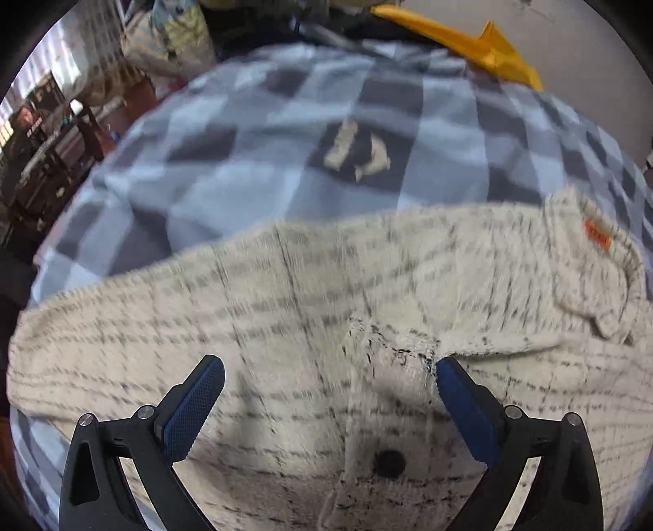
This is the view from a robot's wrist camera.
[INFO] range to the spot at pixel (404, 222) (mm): 158
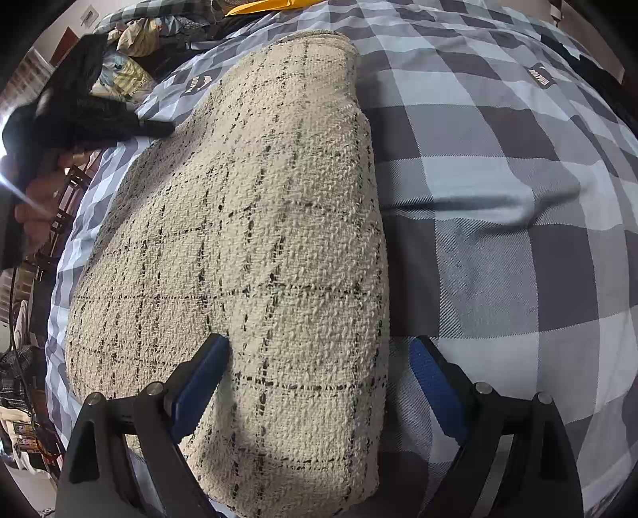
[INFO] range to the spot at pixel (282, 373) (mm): 93
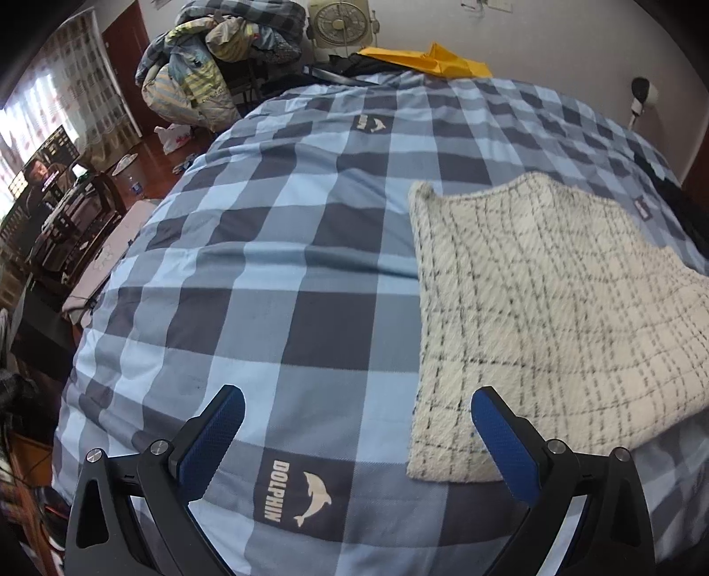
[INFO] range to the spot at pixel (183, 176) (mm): 472
